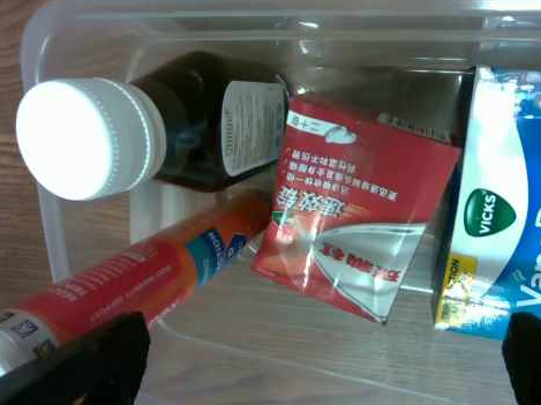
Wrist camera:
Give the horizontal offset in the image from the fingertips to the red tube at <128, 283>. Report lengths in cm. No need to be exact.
left by 6
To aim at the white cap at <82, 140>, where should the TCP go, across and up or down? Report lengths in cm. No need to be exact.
left by 6, up by 5
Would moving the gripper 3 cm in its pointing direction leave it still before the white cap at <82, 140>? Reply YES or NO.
NO
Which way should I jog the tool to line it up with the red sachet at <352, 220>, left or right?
right
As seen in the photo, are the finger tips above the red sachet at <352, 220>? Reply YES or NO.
NO
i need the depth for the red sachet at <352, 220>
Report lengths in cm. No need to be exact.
16
